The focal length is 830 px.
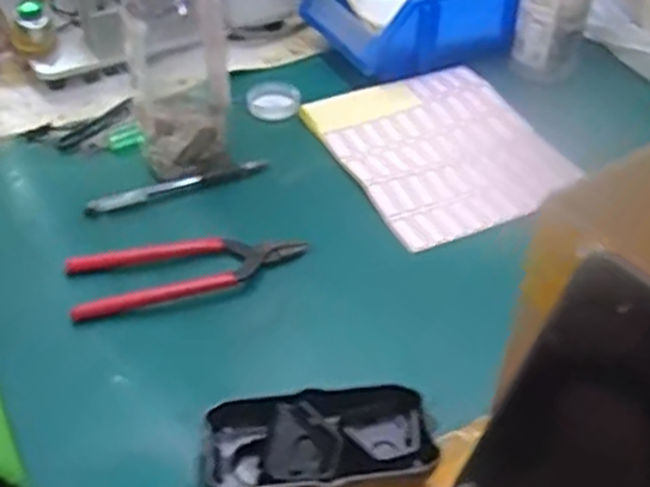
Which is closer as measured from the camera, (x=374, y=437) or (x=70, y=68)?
(x=374, y=437)

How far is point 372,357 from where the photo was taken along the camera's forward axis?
0.496 m

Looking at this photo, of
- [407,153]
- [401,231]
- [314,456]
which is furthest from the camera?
[407,153]

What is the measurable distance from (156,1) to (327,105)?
0.175m

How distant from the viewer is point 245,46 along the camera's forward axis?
72.5cm

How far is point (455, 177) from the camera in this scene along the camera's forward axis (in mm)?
588

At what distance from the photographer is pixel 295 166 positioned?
58.5 centimetres

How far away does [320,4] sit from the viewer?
2.298 feet

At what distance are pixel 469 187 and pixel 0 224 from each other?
1.046 ft

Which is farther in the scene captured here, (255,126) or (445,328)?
(255,126)

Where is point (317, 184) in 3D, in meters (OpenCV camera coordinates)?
(-0.005, -0.041, 0.571)

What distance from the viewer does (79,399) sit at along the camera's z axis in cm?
43.4

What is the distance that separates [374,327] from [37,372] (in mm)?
194

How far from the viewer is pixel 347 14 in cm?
68.2

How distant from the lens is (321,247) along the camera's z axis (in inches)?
20.71

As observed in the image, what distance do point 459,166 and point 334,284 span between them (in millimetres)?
149

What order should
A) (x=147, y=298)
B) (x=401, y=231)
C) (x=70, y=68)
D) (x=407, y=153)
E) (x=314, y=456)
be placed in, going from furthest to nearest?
1. (x=70, y=68)
2. (x=407, y=153)
3. (x=401, y=231)
4. (x=147, y=298)
5. (x=314, y=456)

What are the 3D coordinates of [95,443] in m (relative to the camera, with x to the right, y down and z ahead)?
(-0.116, 0.101, 0.418)

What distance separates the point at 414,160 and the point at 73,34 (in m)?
0.333

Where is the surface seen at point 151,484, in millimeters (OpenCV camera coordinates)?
(-84, 115, 401)

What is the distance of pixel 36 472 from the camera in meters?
0.404

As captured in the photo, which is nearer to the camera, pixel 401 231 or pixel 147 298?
pixel 147 298

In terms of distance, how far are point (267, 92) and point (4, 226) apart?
23.2 centimetres
